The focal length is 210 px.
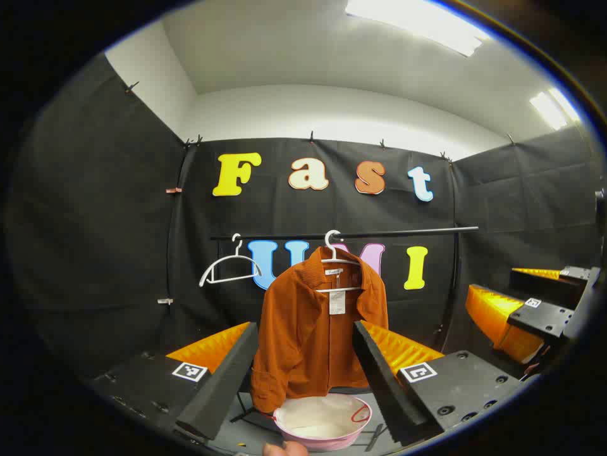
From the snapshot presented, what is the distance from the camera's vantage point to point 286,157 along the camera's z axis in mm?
1213

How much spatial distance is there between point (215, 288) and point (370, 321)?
35.78 inches

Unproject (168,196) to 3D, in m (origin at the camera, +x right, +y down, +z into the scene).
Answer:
(-0.843, -0.231, 1.047)

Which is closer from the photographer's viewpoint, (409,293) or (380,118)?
(409,293)

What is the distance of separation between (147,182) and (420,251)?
167.8cm

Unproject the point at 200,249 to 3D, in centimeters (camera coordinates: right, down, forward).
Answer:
(-61.7, 14.5, 108.9)

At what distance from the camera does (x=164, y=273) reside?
3.178ft

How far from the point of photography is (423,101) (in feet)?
5.393

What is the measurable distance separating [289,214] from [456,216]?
3.673ft

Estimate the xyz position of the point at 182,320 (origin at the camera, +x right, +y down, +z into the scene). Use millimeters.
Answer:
(-760, 650, 971)

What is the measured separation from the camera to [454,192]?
111.1 cm

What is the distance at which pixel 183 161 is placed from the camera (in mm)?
1175

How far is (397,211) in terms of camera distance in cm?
115.1

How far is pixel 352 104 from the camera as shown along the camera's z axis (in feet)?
5.730

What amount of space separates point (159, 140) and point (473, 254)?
213.2cm

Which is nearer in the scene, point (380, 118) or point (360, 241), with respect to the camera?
point (360, 241)

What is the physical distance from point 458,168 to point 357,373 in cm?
153.7

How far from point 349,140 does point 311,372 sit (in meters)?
1.516

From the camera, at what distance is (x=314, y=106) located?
69.39 inches

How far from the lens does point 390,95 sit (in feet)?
5.722
